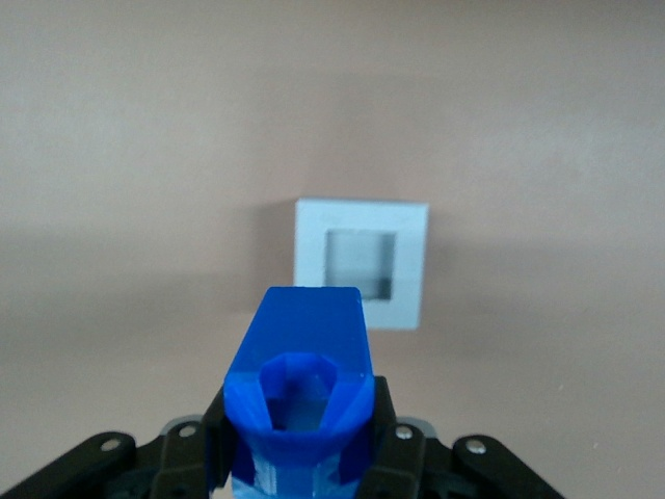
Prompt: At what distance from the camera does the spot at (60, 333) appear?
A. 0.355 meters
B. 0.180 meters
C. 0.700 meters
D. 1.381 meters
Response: A

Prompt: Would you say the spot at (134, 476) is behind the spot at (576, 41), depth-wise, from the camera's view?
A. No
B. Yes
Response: A

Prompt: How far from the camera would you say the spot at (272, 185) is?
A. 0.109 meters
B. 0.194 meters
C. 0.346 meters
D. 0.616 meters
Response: C

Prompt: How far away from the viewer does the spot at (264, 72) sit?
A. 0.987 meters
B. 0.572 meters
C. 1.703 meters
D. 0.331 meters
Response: D

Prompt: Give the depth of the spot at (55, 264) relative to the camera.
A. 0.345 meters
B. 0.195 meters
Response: A

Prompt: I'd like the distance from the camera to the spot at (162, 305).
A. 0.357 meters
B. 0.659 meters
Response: A

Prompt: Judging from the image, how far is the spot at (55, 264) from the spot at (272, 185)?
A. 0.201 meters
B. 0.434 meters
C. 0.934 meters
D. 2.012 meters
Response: A

